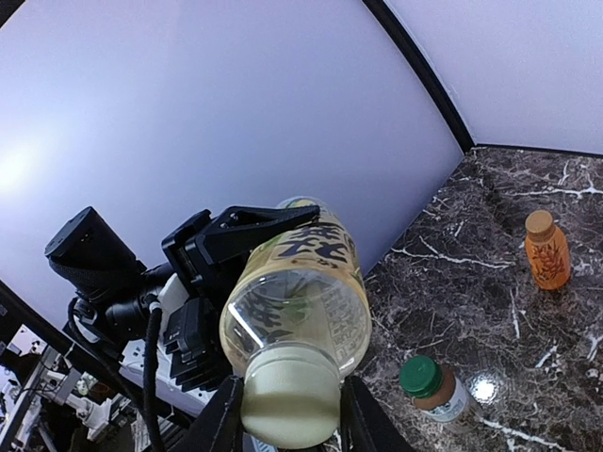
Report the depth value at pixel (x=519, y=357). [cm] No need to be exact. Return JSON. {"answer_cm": 33}
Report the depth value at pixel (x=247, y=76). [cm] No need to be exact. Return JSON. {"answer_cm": 56}
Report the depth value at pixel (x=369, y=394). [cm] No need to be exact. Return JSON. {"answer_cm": 8}
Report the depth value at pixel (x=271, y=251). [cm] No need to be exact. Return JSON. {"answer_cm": 15}
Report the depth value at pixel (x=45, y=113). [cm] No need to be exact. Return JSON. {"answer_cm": 45}
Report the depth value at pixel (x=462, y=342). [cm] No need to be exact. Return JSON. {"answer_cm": 42}
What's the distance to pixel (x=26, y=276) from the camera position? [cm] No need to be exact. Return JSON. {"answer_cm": 49}
